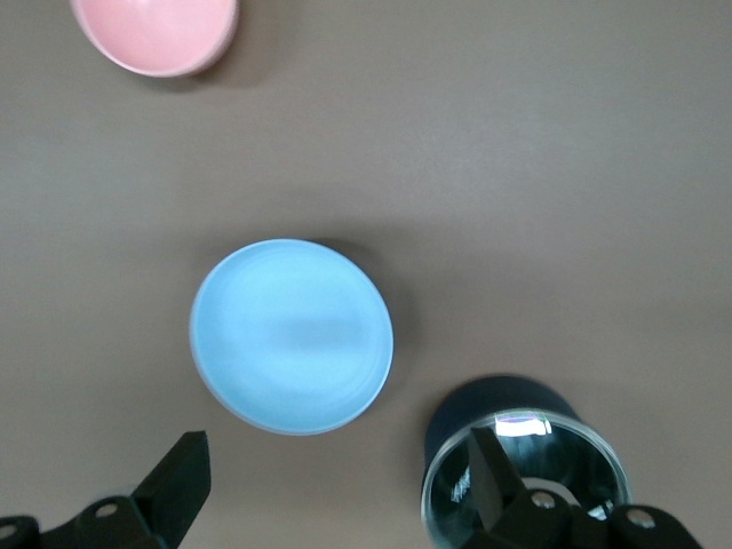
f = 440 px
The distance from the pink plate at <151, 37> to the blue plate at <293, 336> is 308 mm.
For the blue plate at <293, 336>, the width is 196 mm.
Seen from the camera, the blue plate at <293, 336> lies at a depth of 447 mm.
